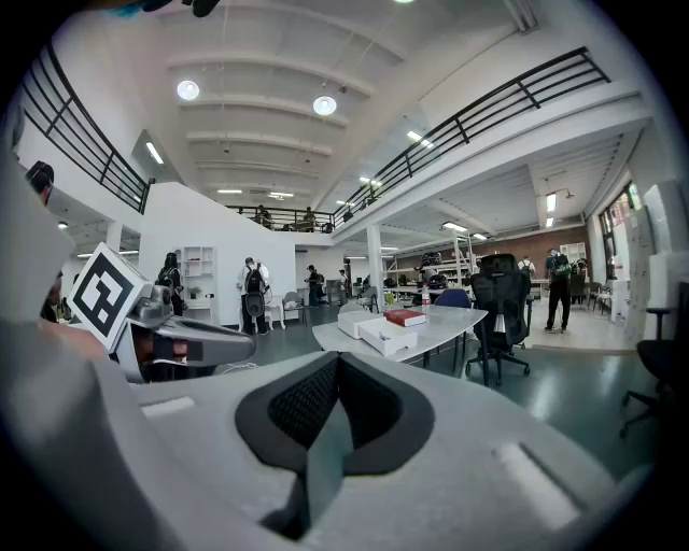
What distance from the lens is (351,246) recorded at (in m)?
6.116

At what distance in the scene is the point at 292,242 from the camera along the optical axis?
13.154 ft

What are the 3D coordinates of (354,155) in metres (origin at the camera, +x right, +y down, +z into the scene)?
(0.428, -3.623, 4.447)

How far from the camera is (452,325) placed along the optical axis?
0.806 meters

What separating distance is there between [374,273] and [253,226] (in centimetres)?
311.1

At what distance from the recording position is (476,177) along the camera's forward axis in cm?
171.7

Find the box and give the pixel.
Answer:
[388,337]

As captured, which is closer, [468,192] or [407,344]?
[407,344]

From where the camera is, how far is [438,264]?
2667mm

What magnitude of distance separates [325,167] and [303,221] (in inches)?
105.57

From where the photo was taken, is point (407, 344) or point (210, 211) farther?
point (210, 211)

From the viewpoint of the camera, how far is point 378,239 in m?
3.969

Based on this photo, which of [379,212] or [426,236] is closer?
[379,212]

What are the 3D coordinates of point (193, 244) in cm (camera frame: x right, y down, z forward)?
(-323.8, -58.8, 282.9)

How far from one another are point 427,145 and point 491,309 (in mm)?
3038

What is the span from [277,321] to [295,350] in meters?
1.571

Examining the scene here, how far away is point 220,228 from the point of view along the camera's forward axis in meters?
3.127

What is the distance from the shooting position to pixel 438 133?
2.230m
